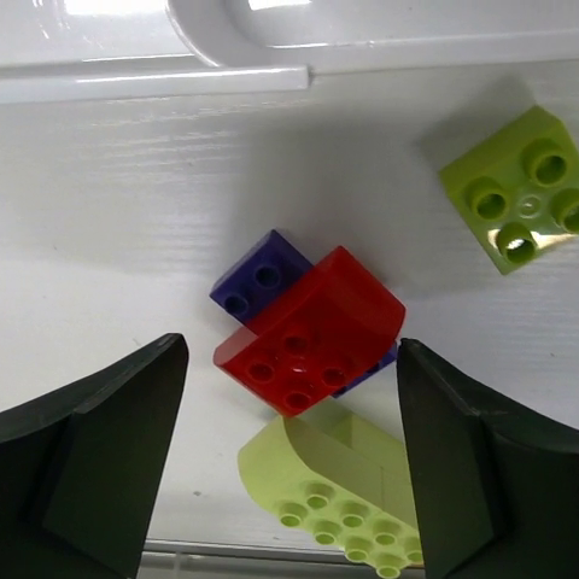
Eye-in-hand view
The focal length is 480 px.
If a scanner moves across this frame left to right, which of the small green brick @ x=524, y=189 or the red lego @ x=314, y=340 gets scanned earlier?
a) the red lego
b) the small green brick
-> a)
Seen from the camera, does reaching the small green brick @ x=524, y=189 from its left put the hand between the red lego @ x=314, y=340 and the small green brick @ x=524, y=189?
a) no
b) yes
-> b)
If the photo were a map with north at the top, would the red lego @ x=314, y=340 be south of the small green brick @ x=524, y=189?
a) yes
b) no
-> a)
